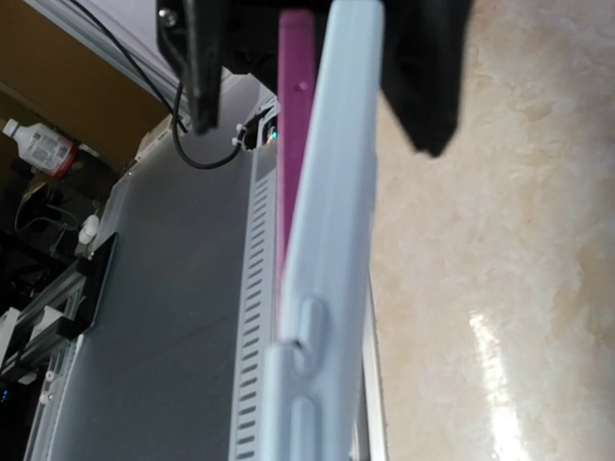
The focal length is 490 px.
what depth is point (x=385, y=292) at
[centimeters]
30.5 centimeters
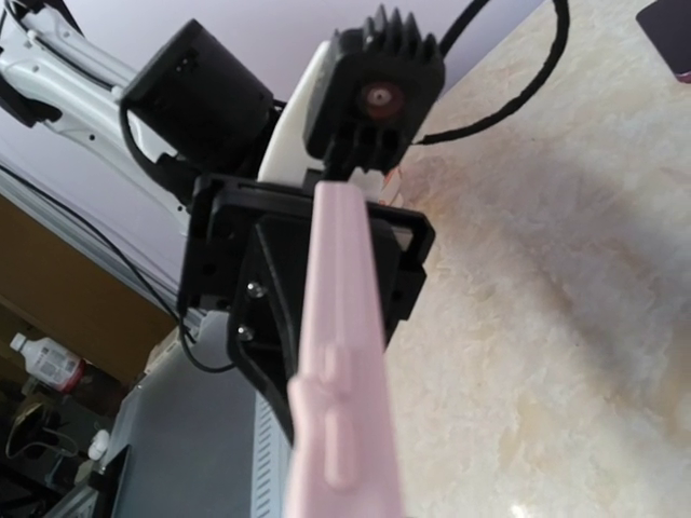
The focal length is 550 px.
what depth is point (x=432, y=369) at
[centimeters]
40.5 centimeters
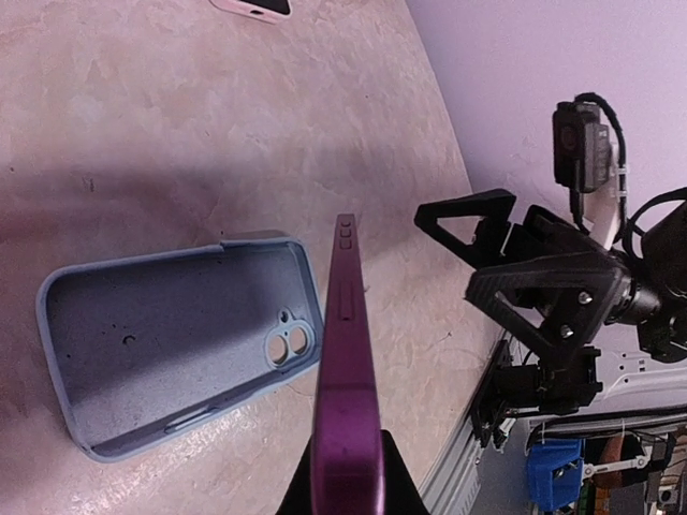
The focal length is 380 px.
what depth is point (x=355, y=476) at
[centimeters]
5.3 centimeters
